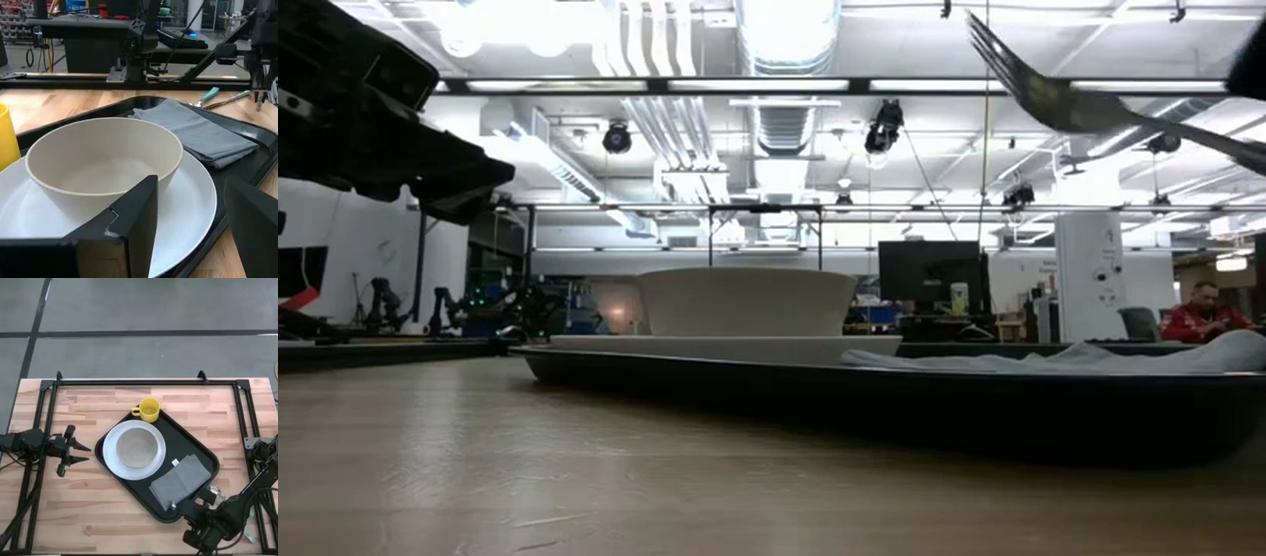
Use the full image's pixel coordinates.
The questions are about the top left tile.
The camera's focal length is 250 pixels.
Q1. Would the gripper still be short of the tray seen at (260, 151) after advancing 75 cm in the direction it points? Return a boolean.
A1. false

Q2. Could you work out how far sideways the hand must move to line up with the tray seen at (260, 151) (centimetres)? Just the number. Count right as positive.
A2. 14.6

